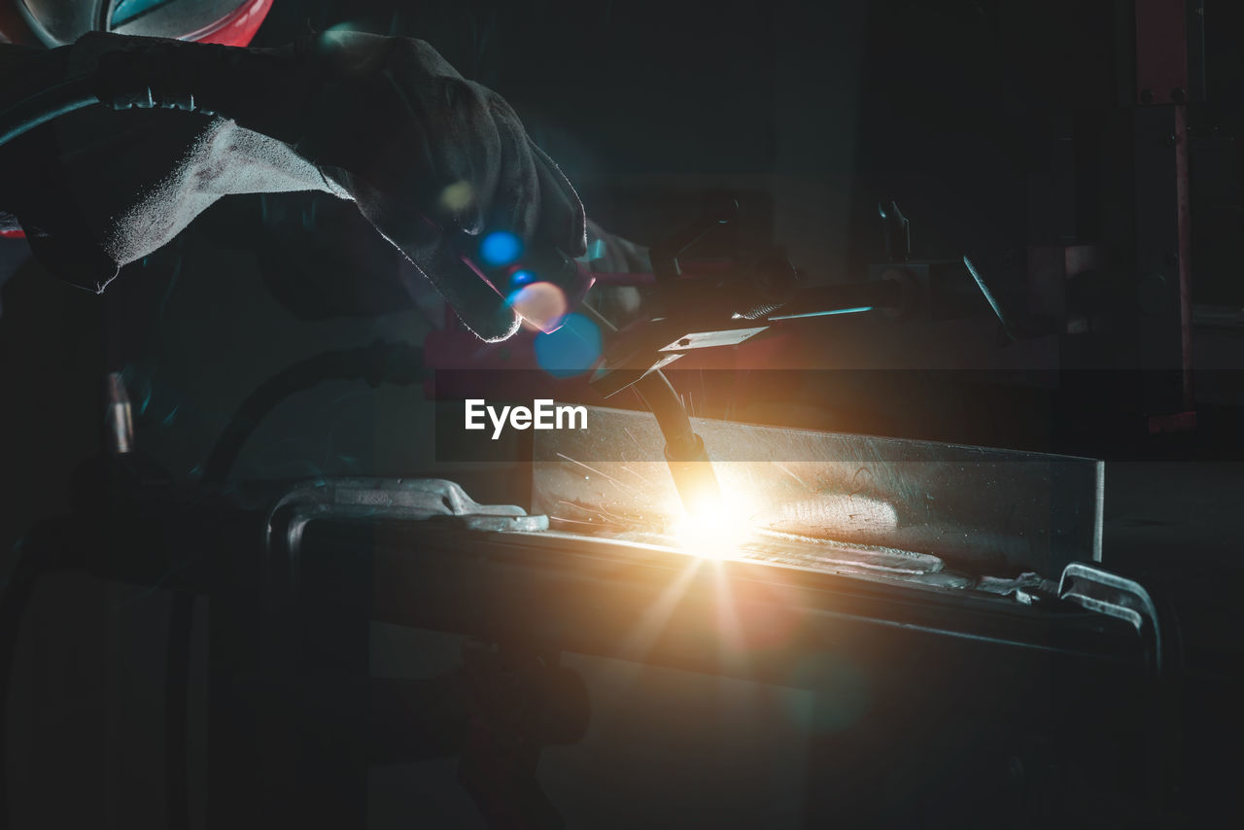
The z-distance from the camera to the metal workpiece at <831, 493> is 63.0 cm.
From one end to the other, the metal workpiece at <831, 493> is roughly 29.5 cm.
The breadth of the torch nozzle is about 2.0 cm.
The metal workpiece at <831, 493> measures 6.5 cm across.
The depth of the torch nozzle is 59.2 cm.
